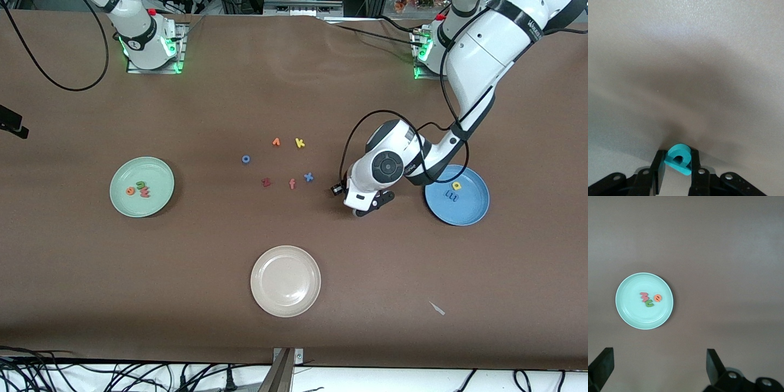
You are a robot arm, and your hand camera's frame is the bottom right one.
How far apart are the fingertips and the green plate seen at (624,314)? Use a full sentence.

The straight-line distance between the gripper tips and the green plate seen at (624,314) is 42.7 cm.

